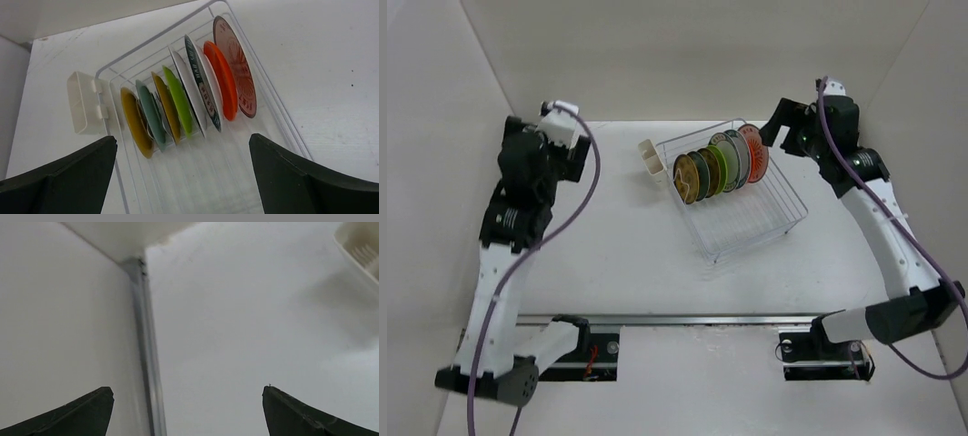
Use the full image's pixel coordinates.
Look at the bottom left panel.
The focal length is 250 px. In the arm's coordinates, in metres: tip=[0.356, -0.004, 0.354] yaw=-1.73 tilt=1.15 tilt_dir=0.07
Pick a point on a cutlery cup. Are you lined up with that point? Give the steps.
Cutlery cup: at (375, 247)
Spot straight below the gripper: (277, 407)
Offset right in the picture ≈ 0.148 m
Offset up in the picture ≈ 0.187 m
Picture right, in the arm's axes = (cos(yaw), sin(yaw)) = (cos(-1.73), sin(-1.73)) = (-0.159, -0.987)
Picture up, in the arm's axes = (-sin(yaw), cos(yaw)) = (0.987, -0.159)
Move = offset right · picture right + offset up · picture up = 0.148 · (-0.159, -0.987) + 0.187 · (0.987, -0.159) = (0.161, -0.176) m
Target = tip + move = (0.356, -0.004) + (0.161, -0.176) = (0.517, -0.180) m
Length of the move = √(0.161² + (-0.176)²) = 0.239 m
Lined up (within 0.02 m)? 0.239 ≥ 0.02, so no
